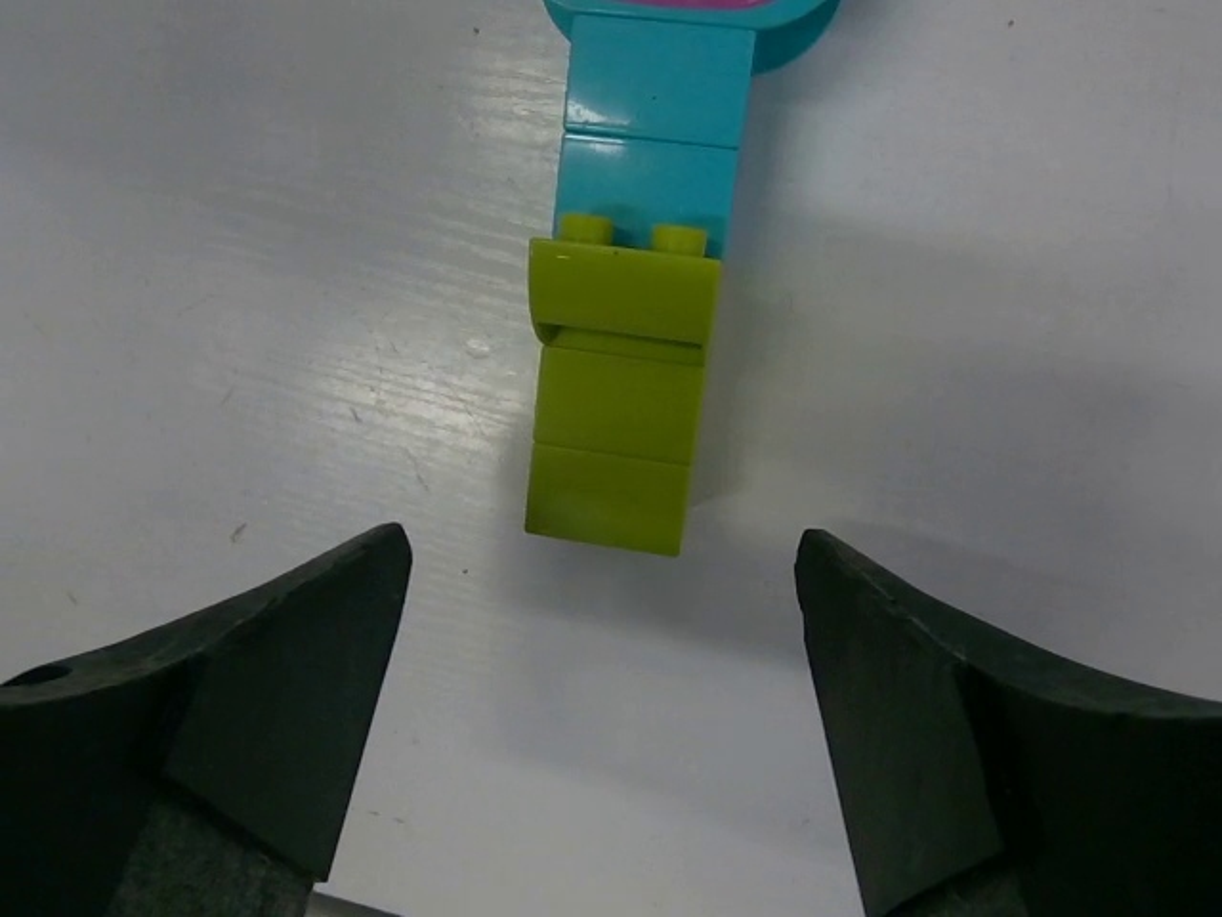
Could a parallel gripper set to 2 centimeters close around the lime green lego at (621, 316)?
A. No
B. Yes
A.

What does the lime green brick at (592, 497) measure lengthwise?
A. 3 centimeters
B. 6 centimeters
A.

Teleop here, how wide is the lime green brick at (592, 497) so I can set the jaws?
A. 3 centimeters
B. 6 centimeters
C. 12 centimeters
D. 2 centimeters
D.

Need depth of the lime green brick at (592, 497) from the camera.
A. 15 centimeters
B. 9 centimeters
A.

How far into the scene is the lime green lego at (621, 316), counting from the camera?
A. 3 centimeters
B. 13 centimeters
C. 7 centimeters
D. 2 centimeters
B.

